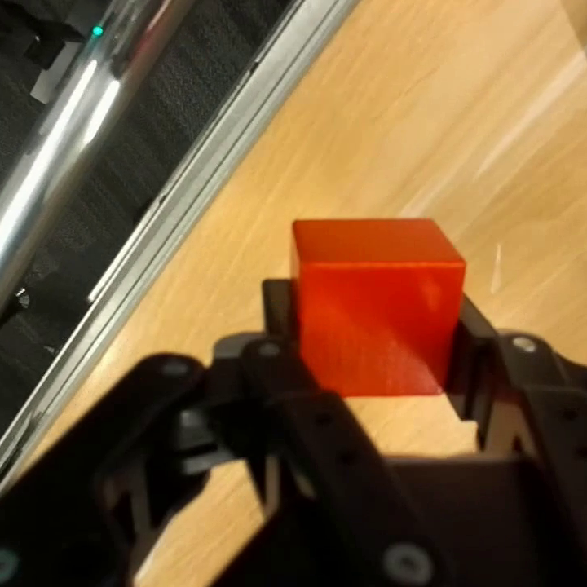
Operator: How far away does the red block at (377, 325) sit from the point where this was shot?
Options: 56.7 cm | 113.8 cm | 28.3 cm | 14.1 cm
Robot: 14.1 cm
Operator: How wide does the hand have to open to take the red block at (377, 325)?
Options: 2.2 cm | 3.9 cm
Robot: 3.9 cm
